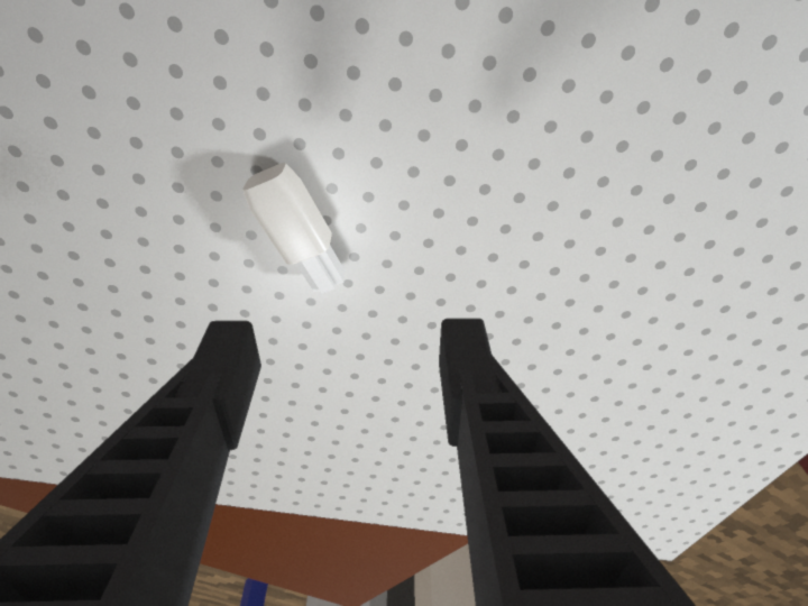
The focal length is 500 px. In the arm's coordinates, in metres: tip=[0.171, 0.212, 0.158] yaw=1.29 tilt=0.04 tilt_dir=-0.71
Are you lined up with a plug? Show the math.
Plug: pixel (294, 225)
Going straight down, the gripper lands at: (364, 209)
Gap right in the picture ≈ -0.020 m
Gap up in the picture ≈ 0.001 m
Picture right, in the arm's axes = (cos(yaw), sin(yaw)) = (cos(1.29), sin(1.29)) = (0.277, 0.961)
Picture up, in the arm's axes = (-sin(yaw), cos(yaw)) = (-0.961, 0.277)
Move = gap right × picture right + gap up × picture up = -0.020 × (0.277, 0.961) + 0.001 × (-0.961, 0.277) = (-0.007, -0.019) m
New position = tip + move = (0.171, 0.212) + (-0.007, -0.019) = (0.164, 0.193) m
Distance to move = √((-0.007)² + (-0.019)²) = 0.02025 m
Lined up (within 0.02 m)? 0.02025 ≥ 0.02, so no
